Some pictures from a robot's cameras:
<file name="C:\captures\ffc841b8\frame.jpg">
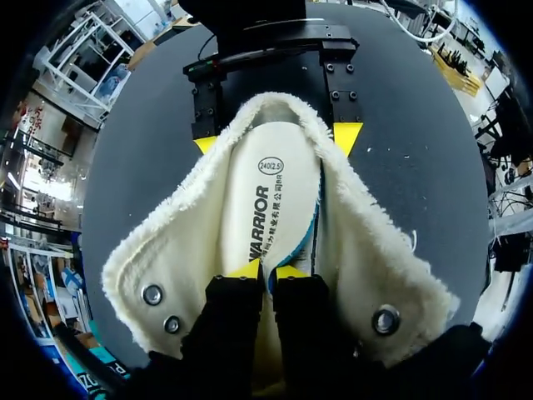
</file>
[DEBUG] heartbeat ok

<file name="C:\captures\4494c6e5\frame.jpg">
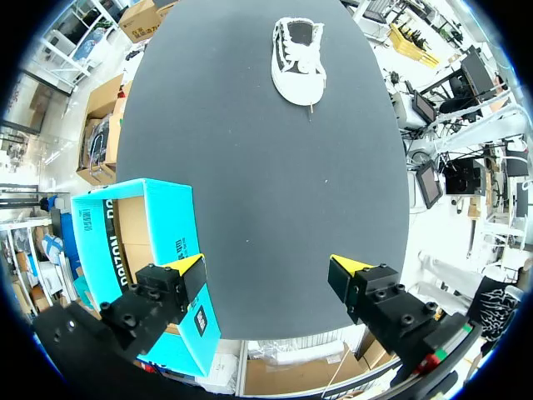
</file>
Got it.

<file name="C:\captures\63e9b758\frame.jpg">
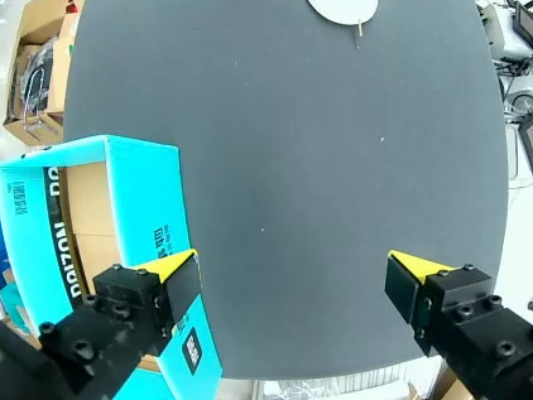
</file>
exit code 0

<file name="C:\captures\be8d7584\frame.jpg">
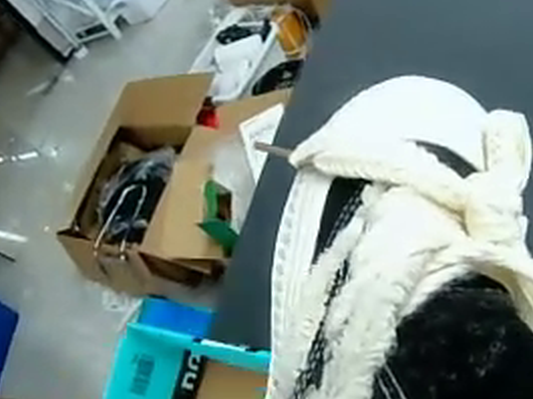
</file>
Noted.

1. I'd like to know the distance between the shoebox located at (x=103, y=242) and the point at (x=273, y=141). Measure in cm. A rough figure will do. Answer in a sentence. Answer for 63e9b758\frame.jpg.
The straight-line distance between the shoebox located at (x=103, y=242) and the point at (x=273, y=141) is 29 cm.
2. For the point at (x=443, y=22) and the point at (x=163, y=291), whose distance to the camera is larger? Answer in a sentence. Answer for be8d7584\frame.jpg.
Seen from the camera, of the point at (x=443, y=22) and the point at (x=163, y=291) the further one is the point at (x=163, y=291).
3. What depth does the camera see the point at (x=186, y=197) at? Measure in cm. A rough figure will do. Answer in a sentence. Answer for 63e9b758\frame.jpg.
From where the picture was taken, the point at (x=186, y=197) is about 32 cm away.
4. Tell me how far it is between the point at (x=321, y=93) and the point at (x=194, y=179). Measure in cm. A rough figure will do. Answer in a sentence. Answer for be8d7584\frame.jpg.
The real-world distance between the point at (x=321, y=93) and the point at (x=194, y=179) is approximately 67 cm.
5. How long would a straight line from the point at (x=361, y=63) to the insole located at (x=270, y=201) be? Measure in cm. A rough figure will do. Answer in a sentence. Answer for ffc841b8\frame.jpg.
A straight line from the point at (x=361, y=63) to the insole located at (x=270, y=201) would be 20 cm long.
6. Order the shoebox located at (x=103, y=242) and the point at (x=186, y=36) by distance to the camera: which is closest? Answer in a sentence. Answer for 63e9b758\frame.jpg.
Of the shoebox located at (x=103, y=242) and the point at (x=186, y=36), the one in front from the camera's view is the point at (x=186, y=36).
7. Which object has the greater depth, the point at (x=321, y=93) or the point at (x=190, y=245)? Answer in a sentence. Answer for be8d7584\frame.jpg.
Comparing the point at (x=190, y=245) and the point at (x=321, y=93), the more distant object is the point at (x=190, y=245).
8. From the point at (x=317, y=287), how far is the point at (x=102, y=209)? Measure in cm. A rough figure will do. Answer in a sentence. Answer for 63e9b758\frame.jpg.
The Euclidean distance from the point at (x=317, y=287) to the point at (x=102, y=209) measures 32 cm.
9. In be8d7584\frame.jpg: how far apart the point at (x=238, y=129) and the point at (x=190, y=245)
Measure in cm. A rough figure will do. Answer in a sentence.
The real-world distance between the point at (x=238, y=129) and the point at (x=190, y=245) is approximately 35 cm.
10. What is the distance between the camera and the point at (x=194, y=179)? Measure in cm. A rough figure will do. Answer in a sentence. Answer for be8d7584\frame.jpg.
From the lens, the point at (x=194, y=179) is about 121 cm away.
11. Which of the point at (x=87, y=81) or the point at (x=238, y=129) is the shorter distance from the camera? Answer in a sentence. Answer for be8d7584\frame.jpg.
Of the point at (x=238, y=129) and the point at (x=87, y=81), the one nearer the lens is the point at (x=238, y=129).
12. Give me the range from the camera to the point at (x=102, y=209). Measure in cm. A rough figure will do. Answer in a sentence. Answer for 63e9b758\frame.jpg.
The camera is separated from the point at (x=102, y=209) by 33 cm.
